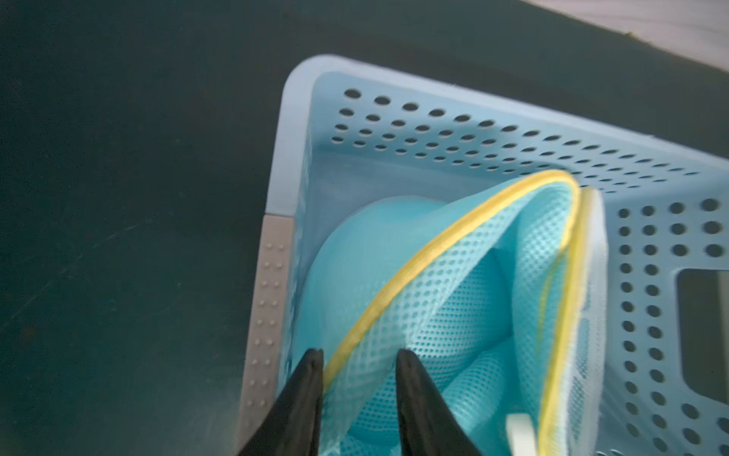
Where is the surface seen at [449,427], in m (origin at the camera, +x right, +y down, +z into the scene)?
(0.021, 0.046, 0.061)

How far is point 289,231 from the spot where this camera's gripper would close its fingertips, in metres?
0.053

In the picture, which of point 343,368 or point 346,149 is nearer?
point 343,368

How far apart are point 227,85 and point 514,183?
0.188 m

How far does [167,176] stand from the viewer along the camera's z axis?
0.540ft

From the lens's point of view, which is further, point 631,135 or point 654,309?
point 654,309

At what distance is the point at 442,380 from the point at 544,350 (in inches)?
2.45

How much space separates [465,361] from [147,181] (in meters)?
0.229

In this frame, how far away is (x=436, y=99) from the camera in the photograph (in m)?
0.122

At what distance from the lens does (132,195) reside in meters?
0.159

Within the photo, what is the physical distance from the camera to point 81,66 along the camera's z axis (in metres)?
0.160

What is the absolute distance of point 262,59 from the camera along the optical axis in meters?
0.186

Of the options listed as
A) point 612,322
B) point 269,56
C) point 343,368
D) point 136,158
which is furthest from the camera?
point 612,322

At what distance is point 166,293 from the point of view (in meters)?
0.158

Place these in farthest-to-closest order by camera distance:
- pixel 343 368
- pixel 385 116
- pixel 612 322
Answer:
pixel 612 322
pixel 385 116
pixel 343 368

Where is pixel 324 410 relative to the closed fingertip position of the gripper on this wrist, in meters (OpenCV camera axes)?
(-0.011, 0.006, -0.014)

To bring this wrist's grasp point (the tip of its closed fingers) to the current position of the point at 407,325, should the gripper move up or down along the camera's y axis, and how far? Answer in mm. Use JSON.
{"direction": "up", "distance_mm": 17}

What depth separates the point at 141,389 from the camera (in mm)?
150

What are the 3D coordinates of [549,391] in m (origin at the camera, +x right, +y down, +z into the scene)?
(0.084, 0.071, 0.113)

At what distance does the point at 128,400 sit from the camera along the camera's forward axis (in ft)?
0.487

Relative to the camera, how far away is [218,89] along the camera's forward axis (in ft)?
0.581

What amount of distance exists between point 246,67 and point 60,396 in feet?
0.709

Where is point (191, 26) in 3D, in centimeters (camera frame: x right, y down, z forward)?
(-11.7, -12.6, 17.7)

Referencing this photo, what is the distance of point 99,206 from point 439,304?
0.656ft

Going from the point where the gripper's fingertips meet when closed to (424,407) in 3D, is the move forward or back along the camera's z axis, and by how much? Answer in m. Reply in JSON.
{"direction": "back", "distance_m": 0.028}

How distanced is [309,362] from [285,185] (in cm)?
5.9
